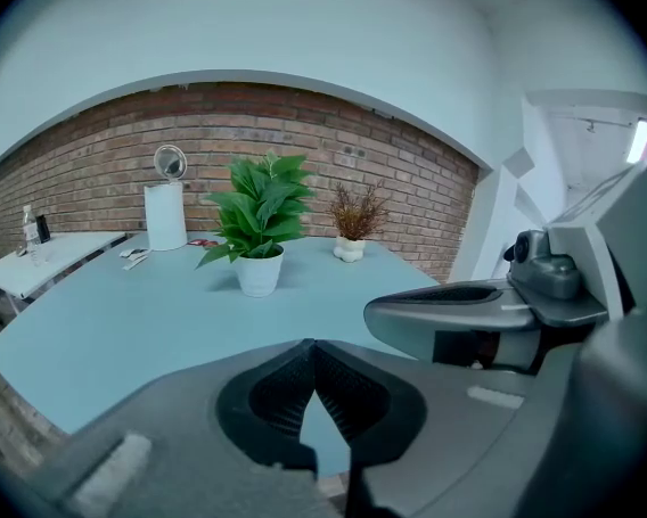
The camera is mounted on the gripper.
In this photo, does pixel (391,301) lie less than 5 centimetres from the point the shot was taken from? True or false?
False
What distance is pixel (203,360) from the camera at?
18.5 centimetres
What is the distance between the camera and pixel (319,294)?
38.8 centimetres
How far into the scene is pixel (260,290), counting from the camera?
33.2 centimetres
